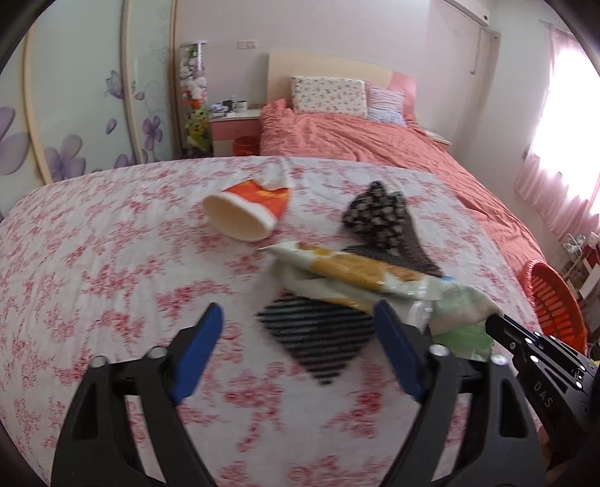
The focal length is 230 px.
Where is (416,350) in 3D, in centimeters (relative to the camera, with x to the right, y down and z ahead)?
(4.3, 3.9, 7.0)

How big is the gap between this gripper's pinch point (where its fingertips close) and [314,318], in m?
0.05

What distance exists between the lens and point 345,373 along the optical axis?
0.494 ft

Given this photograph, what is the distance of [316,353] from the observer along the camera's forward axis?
158mm

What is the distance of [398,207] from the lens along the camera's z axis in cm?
22.6

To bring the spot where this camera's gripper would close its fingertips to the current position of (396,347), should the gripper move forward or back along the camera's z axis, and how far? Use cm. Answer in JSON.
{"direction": "back", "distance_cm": 5.0}

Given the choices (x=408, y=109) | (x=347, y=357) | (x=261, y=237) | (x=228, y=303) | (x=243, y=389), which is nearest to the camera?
(x=243, y=389)

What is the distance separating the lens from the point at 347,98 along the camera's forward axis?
1687 millimetres

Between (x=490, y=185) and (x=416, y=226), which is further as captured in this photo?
(x=490, y=185)

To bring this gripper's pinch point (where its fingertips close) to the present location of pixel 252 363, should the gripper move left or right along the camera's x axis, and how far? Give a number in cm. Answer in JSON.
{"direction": "left", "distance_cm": 3.3}

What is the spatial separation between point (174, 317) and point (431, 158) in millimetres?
1680

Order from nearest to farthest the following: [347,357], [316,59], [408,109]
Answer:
[347,357] → [316,59] → [408,109]

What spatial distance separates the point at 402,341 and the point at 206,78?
2344mm

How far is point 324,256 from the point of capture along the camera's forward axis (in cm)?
17.3

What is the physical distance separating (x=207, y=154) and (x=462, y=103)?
3064mm

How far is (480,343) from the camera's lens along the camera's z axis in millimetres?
138

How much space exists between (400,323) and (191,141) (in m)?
2.27

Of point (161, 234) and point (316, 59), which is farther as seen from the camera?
point (316, 59)

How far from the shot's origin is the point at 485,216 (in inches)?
34.09

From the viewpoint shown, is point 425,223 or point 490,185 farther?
point 490,185

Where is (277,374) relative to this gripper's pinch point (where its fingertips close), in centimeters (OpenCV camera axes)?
(-1.5, 5.8, 1.6)

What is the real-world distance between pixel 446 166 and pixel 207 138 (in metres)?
1.99

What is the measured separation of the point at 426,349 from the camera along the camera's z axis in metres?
0.07

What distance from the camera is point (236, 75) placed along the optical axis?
1.63 m

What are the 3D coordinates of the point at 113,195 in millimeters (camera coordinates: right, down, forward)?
(-308, -81, 286)

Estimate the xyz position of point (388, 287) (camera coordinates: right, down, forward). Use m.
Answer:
(0.061, 0.029, 0.147)

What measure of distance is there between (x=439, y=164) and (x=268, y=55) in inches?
66.51
